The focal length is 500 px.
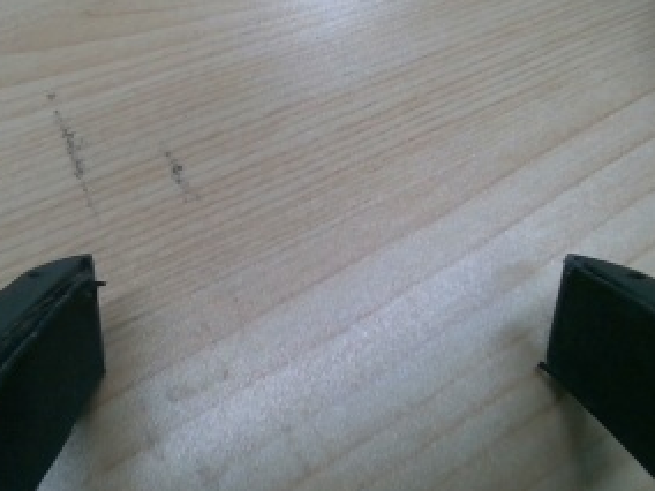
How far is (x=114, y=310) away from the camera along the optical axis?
10.1 centimetres

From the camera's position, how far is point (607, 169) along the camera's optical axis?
0.418ft

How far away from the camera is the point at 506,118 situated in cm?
13.2

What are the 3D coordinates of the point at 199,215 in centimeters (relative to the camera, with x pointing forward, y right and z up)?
(11.3, -3.0, 0.7)

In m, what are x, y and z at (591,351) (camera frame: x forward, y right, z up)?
(0.083, 0.041, -0.017)

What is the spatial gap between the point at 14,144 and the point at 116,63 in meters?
0.035

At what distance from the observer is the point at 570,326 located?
0.087 metres

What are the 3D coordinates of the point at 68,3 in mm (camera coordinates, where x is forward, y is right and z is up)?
(140, -77, 72)

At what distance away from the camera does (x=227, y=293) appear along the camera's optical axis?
0.344 feet

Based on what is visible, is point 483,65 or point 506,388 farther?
point 483,65

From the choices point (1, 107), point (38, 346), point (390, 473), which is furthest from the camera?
point (1, 107)

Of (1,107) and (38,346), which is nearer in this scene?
(38,346)

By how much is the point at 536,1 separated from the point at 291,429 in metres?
0.138

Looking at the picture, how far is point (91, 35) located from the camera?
13.5 cm

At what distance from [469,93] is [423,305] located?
6.1cm

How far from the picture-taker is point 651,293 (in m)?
0.076

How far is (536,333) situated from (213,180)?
0.255 ft

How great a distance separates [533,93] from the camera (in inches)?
5.37

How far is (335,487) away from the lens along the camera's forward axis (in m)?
0.090

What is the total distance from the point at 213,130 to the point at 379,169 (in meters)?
0.042

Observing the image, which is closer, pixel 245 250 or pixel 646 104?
pixel 245 250

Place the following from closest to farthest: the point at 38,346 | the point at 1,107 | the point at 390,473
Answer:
the point at 38,346 < the point at 390,473 < the point at 1,107

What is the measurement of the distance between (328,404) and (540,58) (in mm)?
109
